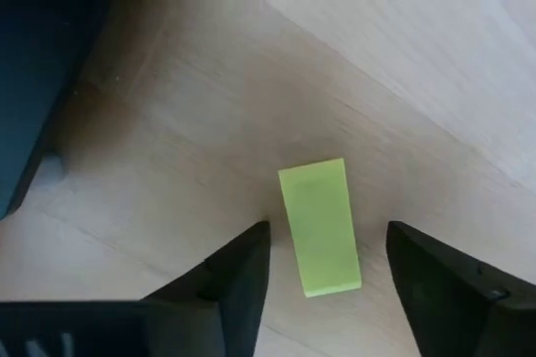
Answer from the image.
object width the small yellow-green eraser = 2 centimeters
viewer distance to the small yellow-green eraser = 10 centimeters
